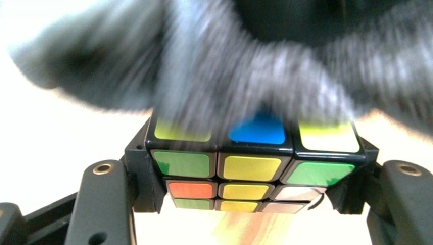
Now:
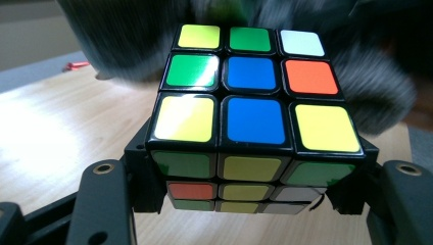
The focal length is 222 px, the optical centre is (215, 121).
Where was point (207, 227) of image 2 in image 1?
hidden
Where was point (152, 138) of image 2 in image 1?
moved
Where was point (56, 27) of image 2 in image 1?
out of view
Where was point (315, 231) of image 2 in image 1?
hidden
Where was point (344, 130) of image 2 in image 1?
moved
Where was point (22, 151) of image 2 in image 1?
[13, 85]
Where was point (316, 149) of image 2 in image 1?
moved
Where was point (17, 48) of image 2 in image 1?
out of view
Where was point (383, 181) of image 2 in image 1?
on the gripper
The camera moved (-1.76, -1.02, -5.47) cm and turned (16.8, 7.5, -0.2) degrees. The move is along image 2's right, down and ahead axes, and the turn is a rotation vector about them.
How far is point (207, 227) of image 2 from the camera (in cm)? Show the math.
Match in image 1: hidden, so can't triangulate
Depth ≈ 19.5 cm
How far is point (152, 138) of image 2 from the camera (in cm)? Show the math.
Match in image 1: it moved, so can't triangulate
Depth ≈ 6.8 cm
